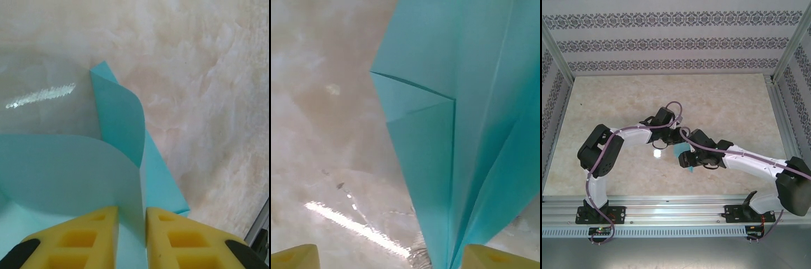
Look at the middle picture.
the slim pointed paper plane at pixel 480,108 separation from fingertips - 9 cm
